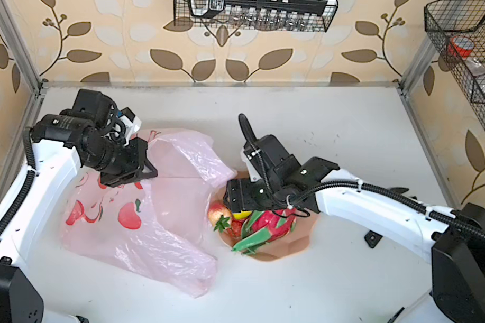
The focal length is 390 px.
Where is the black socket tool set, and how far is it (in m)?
(257, 1), 0.857 m
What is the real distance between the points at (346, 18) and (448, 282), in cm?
78.7
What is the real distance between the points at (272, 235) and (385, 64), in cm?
69.2
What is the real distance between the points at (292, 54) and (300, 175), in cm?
63.8
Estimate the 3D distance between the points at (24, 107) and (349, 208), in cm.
104.2
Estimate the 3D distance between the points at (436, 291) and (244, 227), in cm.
43.5
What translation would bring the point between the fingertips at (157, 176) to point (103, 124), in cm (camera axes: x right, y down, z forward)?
-8.0, -10.5, -11.7
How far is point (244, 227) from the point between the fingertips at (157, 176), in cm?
23.8
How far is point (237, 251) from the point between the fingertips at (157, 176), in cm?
23.8
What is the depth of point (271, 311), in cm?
82.9
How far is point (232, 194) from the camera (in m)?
0.783
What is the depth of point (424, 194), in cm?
97.4
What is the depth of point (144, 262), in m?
0.755
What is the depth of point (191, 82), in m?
1.265
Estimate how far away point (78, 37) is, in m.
1.127
